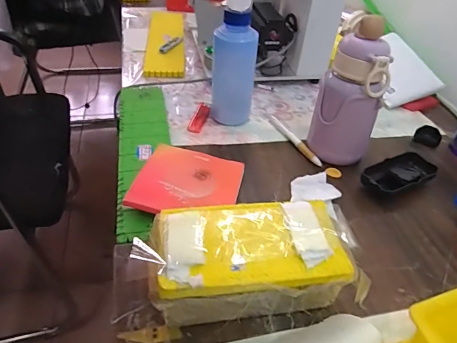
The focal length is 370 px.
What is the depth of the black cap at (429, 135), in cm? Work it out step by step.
Opposite edges: (415, 131), (441, 141)
Actual size ≈ 4.6 cm
Size in the image = √((441 − 415)² + (141 − 131)²) = 28 px
Depth = focal length × actual size / size in the image = 370 × 4.6 / 28 = 60.8 cm
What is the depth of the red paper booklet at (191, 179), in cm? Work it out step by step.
Opposite edges: (136, 175), (237, 198)
Actual size ≈ 13.0 cm
Size in the image = √((237 − 136)² + (198 − 175)²) = 104 px
Depth = focal length × actual size / size in the image = 370 × 13.0 / 104 = 46.2 cm
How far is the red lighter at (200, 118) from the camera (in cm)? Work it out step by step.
Opposite edges: (207, 104), (191, 132)
Actual size ≈ 5.3 cm
Size in the image = √((207 − 191)² + (132 − 104)²) = 32 px
Depth = focal length × actual size / size in the image = 370 × 5.3 / 32 = 61.3 cm
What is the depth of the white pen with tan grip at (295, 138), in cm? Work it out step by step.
Opposite edges: (269, 115), (322, 167)
Actual size ≈ 11.7 cm
Size in the image = √((322 − 269)² + (167 − 115)²) = 74 px
Depth = focal length × actual size / size in the image = 370 × 11.7 / 74 = 58.5 cm
